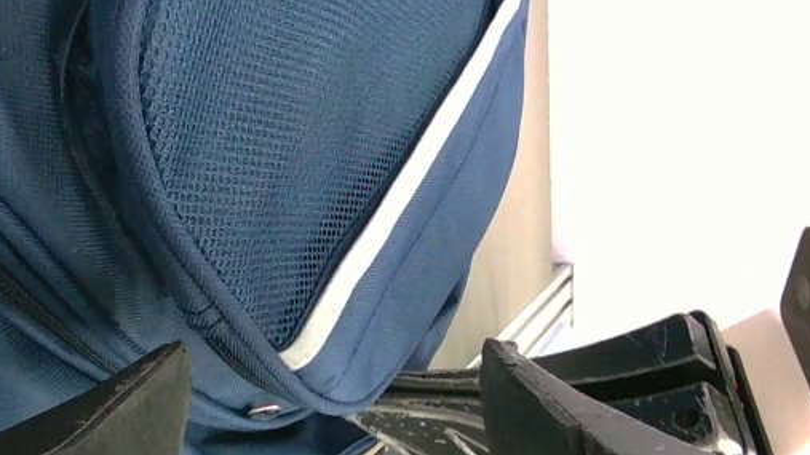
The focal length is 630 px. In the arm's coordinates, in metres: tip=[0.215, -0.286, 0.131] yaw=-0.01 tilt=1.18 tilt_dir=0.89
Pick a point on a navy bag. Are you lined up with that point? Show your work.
Navy bag: pixel (119, 125)
Going straight down, the gripper lands at: (291, 354)
Gap right in the image ≈ -0.047 m
Gap up in the image ≈ 0.050 m
Image right, in the arm's axes = (cos(yaw), sin(yaw)) = (cos(-0.01), sin(-0.01)) = (1.000, -0.010)
Image up, in the arm's axes = (-sin(yaw), cos(yaw)) = (0.010, 1.000)
Move = gap right × image right + gap up × image up = -0.047 × (1.000, -0.010) + 0.050 × (0.010, 1.000) = (-0.046, 0.050) m
New position = tip + move = (0.215, -0.286) + (-0.046, 0.050) = (0.169, -0.236) m
Distance to move = √((-0.046)² + 0.050²) = 0.068 m
Lined up (within 0.02 m)? 0.068 ≥ 0.02, so no
